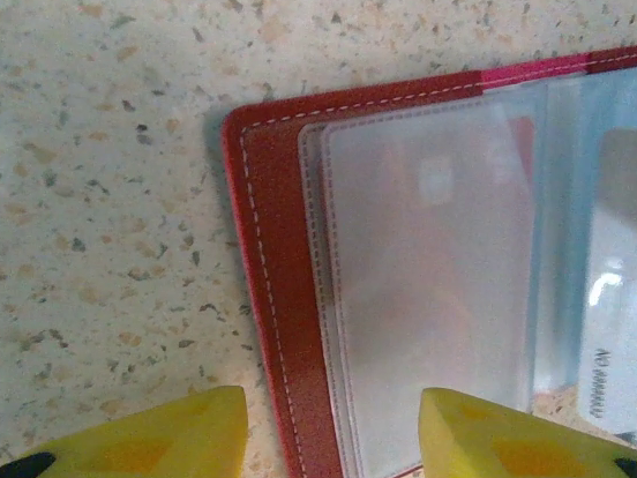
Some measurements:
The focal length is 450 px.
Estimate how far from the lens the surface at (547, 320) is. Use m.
roughly 0.126m
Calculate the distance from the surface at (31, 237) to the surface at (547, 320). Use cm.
roughly 12.6cm
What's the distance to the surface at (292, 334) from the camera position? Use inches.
roughly 3.8in
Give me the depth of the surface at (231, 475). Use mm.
roughly 82mm
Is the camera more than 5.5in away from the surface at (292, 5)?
nope
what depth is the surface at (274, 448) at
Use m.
roughly 0.110m
